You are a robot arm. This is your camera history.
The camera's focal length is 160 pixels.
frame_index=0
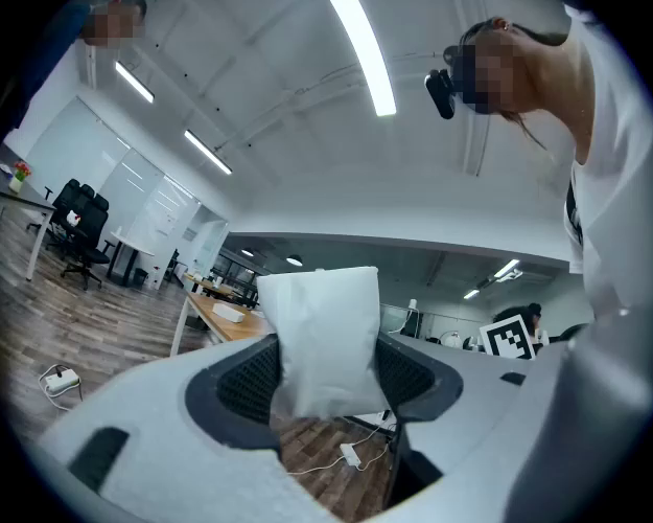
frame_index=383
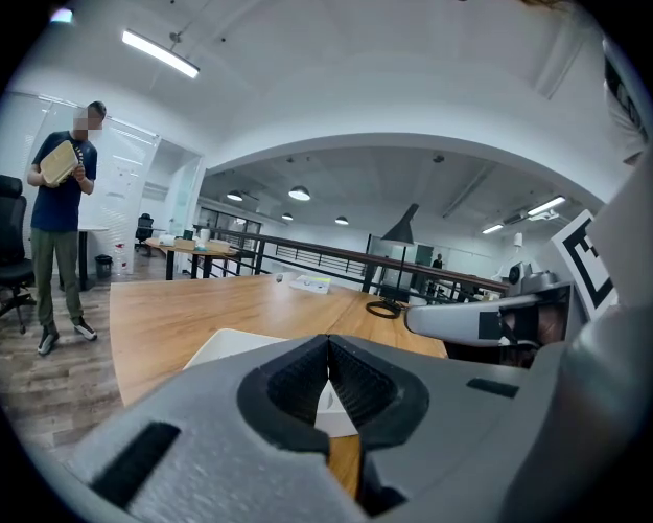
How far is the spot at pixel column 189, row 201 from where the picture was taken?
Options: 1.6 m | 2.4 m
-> 2.4 m
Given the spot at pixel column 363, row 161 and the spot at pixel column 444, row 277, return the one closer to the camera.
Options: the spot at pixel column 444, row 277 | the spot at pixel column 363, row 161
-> the spot at pixel column 444, row 277
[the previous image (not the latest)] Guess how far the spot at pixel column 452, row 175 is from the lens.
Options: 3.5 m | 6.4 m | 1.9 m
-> 1.9 m
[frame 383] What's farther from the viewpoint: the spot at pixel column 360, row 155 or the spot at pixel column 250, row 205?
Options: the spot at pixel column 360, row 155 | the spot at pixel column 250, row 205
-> the spot at pixel column 250, row 205
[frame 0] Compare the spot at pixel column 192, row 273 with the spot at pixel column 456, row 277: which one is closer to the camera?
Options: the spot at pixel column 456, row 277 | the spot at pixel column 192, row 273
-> the spot at pixel column 192, row 273
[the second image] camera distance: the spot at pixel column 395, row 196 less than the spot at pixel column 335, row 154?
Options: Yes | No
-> No
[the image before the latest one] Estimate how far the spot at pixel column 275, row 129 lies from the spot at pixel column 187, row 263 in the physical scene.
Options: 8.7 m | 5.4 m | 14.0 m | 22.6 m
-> 5.4 m
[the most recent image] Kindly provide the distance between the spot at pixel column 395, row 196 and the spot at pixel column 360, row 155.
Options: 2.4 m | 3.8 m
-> 2.4 m
